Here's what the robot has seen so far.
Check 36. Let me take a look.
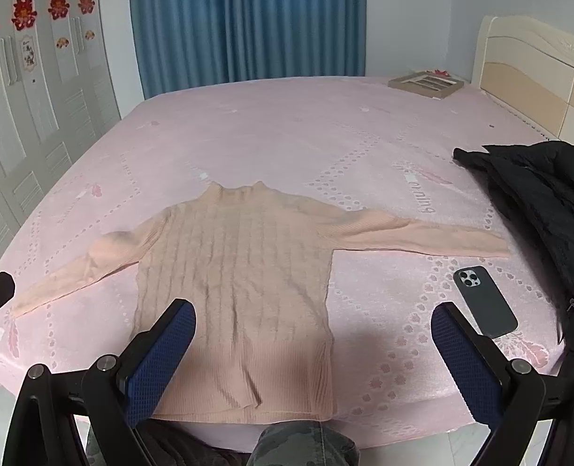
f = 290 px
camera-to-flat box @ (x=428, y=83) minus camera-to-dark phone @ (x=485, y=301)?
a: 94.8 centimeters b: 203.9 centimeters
a: 94.8 centimeters
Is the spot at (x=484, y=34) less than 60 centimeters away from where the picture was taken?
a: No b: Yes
a: No
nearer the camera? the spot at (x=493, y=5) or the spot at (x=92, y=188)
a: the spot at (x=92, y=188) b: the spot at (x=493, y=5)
a: the spot at (x=92, y=188)
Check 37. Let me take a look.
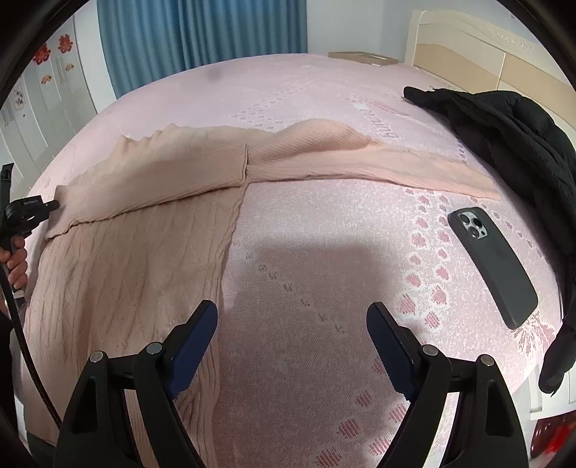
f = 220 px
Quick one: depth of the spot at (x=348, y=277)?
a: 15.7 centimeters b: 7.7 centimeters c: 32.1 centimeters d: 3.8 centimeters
a: 15.7 centimeters
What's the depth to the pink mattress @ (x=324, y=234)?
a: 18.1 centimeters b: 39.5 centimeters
a: 18.1 centimeters
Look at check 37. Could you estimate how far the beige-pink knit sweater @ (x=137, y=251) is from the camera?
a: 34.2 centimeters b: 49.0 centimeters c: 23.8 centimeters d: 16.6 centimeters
d: 16.6 centimeters
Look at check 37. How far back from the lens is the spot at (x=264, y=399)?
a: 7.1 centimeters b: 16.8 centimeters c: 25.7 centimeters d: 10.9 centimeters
d: 10.9 centimeters
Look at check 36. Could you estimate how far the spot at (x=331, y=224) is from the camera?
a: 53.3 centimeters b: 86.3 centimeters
a: 53.3 centimeters
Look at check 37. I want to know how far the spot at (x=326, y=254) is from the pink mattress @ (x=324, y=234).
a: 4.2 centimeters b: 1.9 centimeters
b: 1.9 centimeters
